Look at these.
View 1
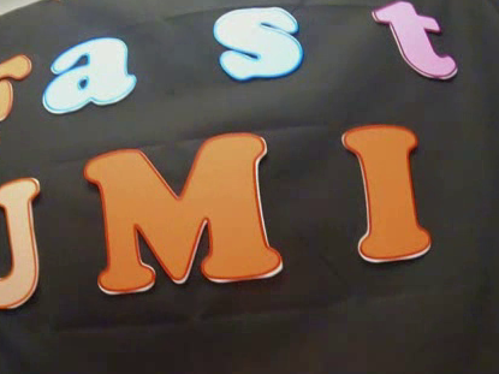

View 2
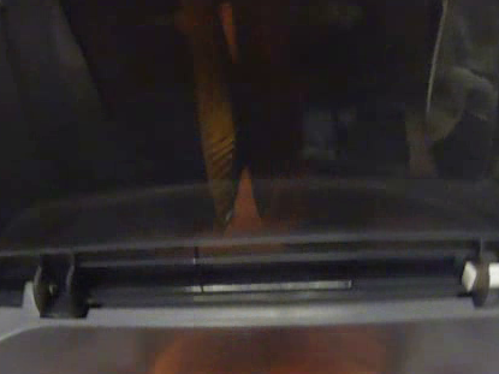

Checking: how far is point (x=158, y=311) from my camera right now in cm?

~18.4 cm

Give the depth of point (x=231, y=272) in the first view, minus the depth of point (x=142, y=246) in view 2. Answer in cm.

54.6 cm

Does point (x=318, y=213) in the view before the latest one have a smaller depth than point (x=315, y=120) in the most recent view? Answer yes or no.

No

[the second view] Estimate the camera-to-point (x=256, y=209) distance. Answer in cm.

~19.7 cm

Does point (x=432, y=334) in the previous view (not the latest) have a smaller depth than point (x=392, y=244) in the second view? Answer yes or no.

No

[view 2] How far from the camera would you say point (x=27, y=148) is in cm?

~18.1 cm

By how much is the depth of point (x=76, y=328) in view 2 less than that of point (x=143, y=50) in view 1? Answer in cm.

71.7 cm

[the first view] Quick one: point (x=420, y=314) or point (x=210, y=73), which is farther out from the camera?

Point (x=210, y=73)

